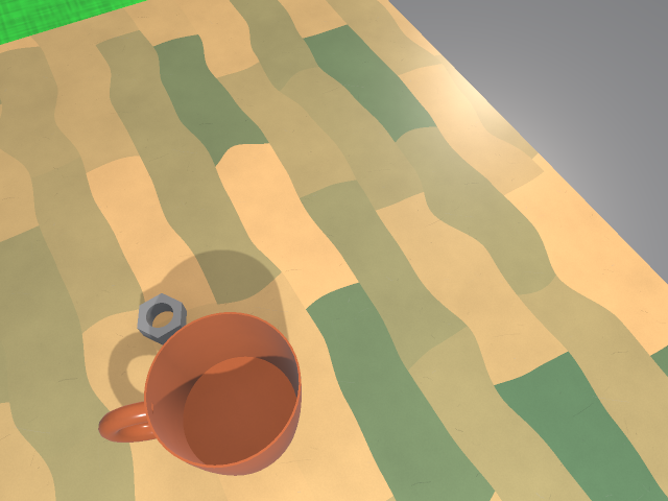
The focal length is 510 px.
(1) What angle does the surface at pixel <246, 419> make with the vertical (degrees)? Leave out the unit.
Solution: 90
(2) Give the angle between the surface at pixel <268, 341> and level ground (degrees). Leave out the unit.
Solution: 88
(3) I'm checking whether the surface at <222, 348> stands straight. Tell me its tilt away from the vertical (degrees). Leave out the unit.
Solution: 4
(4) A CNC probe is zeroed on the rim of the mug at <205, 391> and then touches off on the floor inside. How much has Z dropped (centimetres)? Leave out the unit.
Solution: 5.9
